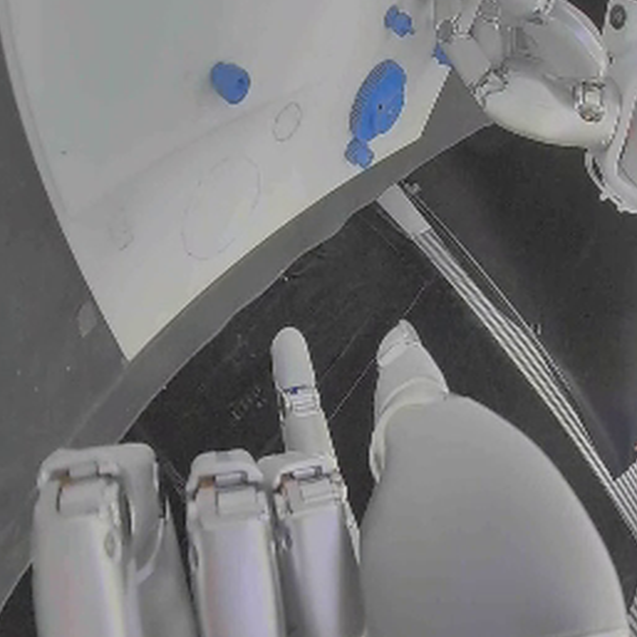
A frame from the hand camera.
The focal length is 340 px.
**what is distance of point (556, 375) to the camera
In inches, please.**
Roughly 40.9 in.

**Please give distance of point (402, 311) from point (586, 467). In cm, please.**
Roughly 77.2 cm.

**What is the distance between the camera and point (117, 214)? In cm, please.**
Roughly 15.6 cm.

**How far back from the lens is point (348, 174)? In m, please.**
Roughly 0.344 m.

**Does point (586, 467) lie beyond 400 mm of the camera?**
Yes.

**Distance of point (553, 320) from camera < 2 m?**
Yes.

